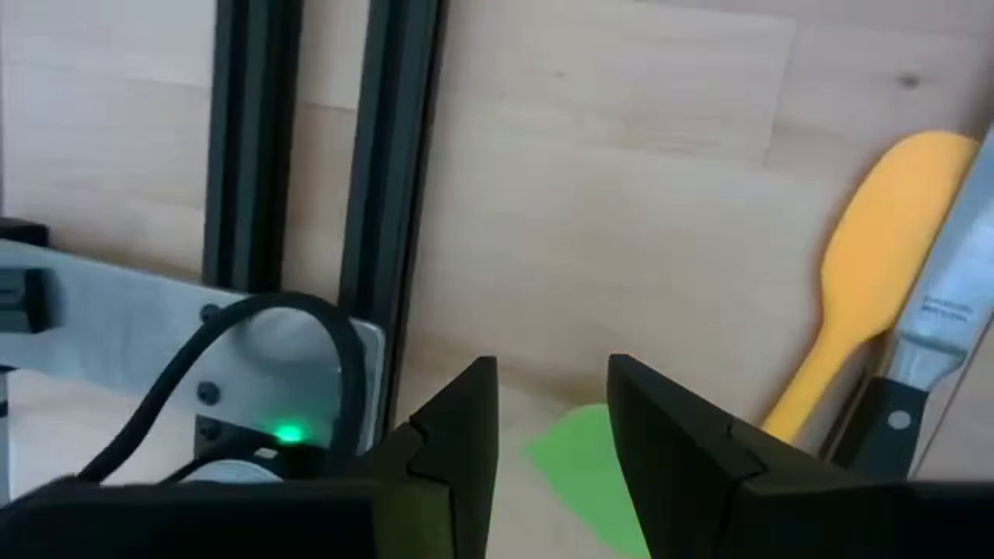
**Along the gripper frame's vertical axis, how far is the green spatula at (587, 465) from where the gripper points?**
It's 6.1 cm down in the gripper's frame.

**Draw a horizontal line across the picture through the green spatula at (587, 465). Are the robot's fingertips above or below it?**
In the picture, the robot's fingertips are above the green spatula at (587, 465).

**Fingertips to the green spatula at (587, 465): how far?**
About 7.7 cm from the green spatula at (587, 465).

